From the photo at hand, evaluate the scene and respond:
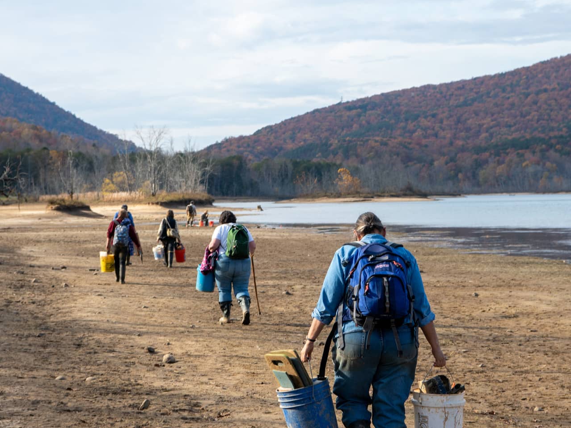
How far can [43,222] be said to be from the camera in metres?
51.1

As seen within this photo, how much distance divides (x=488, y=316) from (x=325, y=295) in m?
9.09

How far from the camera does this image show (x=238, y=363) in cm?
922

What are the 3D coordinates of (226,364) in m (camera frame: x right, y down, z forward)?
(-0.69, 1.78, 9.16)

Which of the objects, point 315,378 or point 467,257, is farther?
point 467,257

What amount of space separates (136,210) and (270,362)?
6608 cm

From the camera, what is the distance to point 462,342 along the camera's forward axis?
1096 centimetres

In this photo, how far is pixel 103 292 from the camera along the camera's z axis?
15.5m

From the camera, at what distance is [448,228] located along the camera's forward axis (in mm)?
46503

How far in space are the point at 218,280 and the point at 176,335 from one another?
1.26 m

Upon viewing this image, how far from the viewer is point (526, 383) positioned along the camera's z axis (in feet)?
28.1

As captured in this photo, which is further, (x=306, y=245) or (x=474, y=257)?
(x=306, y=245)

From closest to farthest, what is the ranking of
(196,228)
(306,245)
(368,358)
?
1. (368,358)
2. (306,245)
3. (196,228)

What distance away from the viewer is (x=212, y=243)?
38.8ft

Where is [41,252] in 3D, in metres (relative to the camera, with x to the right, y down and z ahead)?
(-8.53, 1.34, 27.07)

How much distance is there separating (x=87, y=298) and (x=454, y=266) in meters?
12.2

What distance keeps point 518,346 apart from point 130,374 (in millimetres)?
5444

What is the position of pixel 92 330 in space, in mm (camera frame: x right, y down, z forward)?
(-2796, 1691, 11222)

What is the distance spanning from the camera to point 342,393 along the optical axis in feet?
16.4

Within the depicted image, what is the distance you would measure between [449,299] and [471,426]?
9.05 m

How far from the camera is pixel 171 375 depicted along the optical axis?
8513mm

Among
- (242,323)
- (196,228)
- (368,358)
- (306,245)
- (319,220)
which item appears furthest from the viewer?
(319,220)
